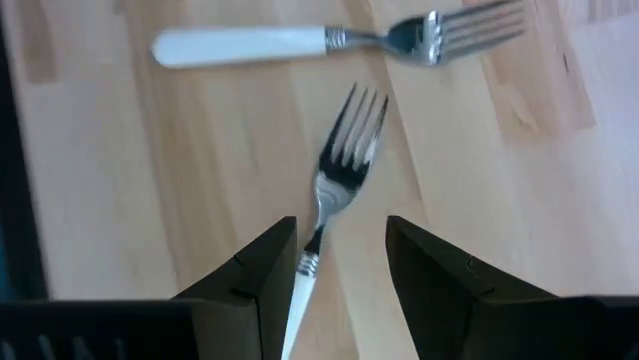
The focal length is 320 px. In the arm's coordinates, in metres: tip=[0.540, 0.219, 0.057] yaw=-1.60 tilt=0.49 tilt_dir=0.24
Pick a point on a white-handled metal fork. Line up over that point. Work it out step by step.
White-handled metal fork: at (334, 185)
Where the gripper would land: (353, 226)
Offset right in the image ≈ -0.009 m
Offset up in the image ≈ 0.020 m
Image right, in the arm's axes = (cos(yaw), sin(yaw)) = (cos(-1.60), sin(-1.60)) = (-0.029, -1.000)
Image up, in the arm's axes = (-sin(yaw), cos(yaw)) = (1.000, -0.029)
Move = offset right × image right + offset up × image up = -0.009 × (-0.029, -1.000) + 0.020 × (1.000, -0.029) = (0.020, 0.008) m
Target = tip + move = (0.540, 0.219) + (0.020, 0.008) = (0.560, 0.227) m
Distance to move = √(0.020² + 0.008²) = 0.022 m
Already lined up (within 0.02 m)? 0.022 ≥ 0.02, so no
